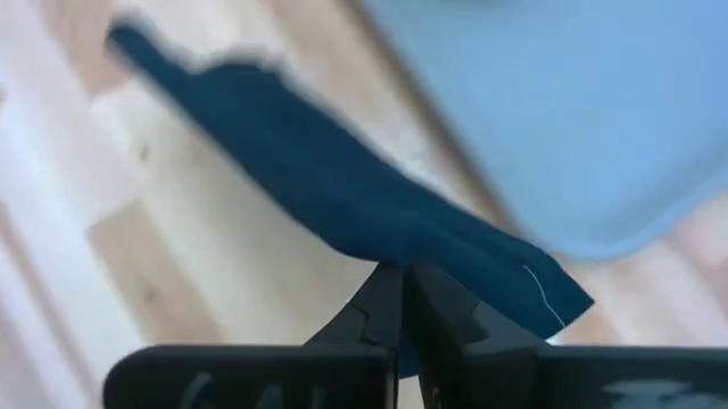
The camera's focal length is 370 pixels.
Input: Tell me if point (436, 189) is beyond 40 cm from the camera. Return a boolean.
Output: false
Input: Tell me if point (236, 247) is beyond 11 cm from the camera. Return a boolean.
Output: true
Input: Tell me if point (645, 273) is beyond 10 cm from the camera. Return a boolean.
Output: true
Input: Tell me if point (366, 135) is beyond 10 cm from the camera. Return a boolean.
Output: true
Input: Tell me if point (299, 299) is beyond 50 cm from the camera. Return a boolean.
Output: false
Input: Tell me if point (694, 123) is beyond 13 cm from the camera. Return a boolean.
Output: true
